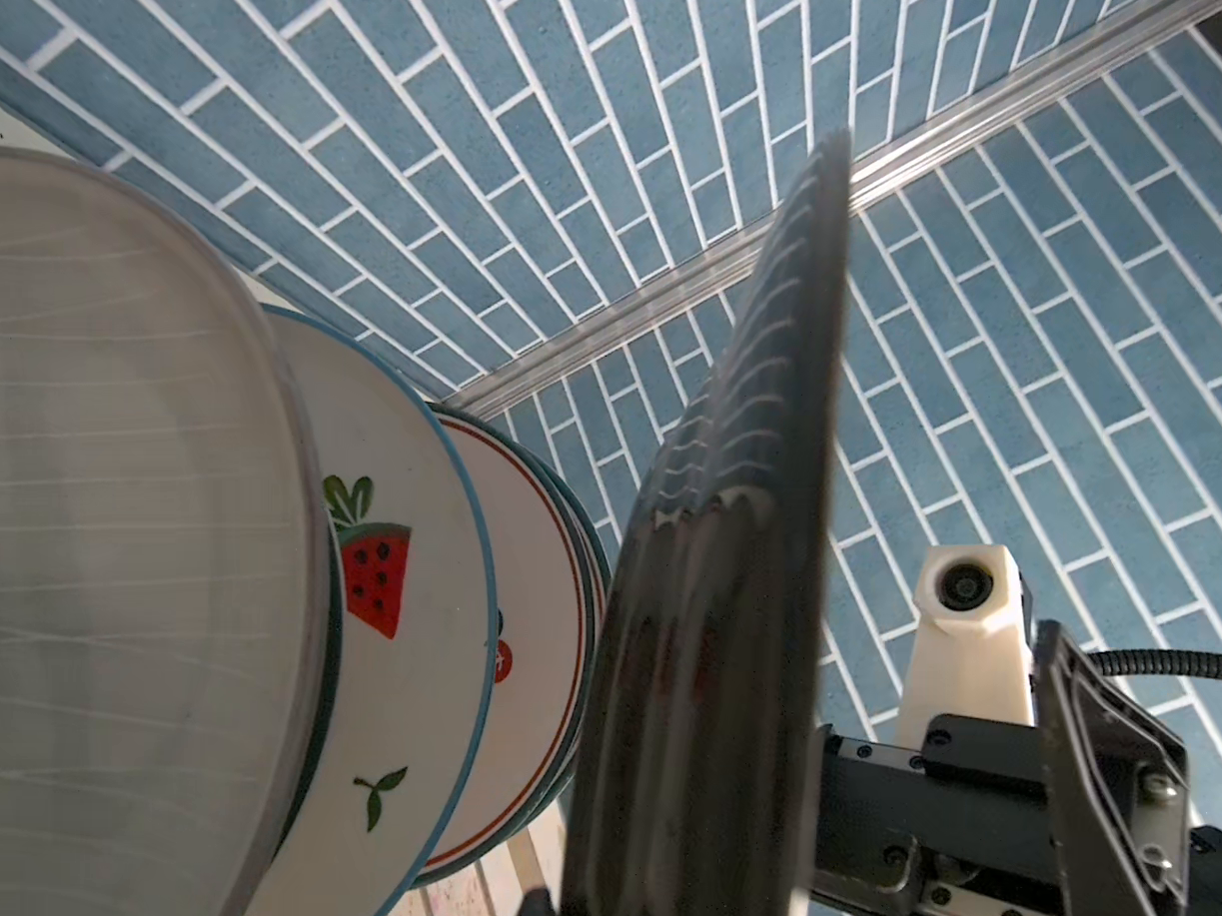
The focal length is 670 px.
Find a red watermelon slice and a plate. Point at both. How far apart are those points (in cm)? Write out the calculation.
Red watermelon slice: pixel (374, 543), depth ≈ 21.5 cm
Plate: pixel (420, 585), depth ≈ 21.0 cm
Gap across the image ≈ 2.0 cm
Depth gap = 21.5 − 21.0 = 0.5 cm
Total distance = √(gap across the image² + depth gap²) = √(2.0² + 0.5²) = 2.1 cm
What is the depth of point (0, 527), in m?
0.149
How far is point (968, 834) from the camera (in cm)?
21.8
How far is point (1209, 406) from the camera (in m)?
0.590
